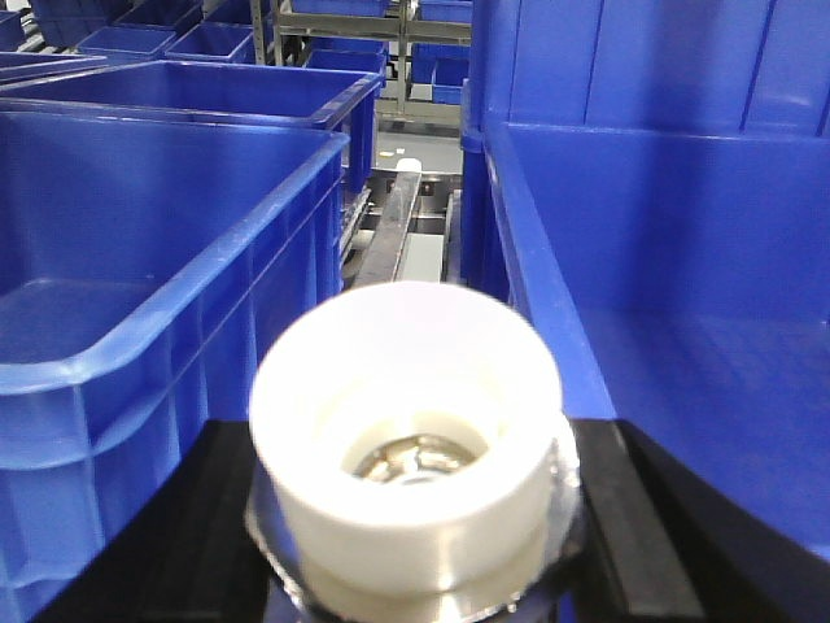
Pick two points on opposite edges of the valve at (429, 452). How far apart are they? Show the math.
True size ~ 4.8 cm
Edge pixels: (256, 452), (576, 452)
Size in pixels = 576 - 256 = 320 px
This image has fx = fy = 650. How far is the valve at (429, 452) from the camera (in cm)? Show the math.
Distance from the camera = focal length * true size / size in pixels = 650 * 4.8 / 320 = 9.8 cm
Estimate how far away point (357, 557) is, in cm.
8.0
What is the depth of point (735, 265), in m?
0.56
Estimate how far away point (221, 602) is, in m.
0.07
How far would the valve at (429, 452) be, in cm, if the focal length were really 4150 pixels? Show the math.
Distance from the camera = focal length * true size / size in pixels = 4150 * 4.8 / 320 = 62.2 cm
